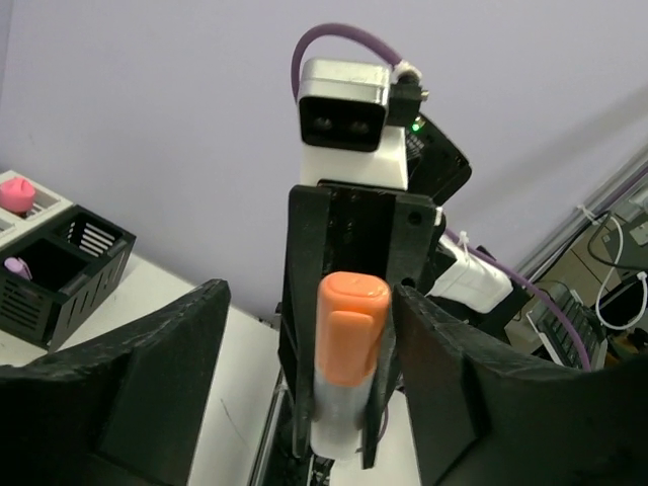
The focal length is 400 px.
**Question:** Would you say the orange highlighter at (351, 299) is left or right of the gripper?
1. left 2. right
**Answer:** 2

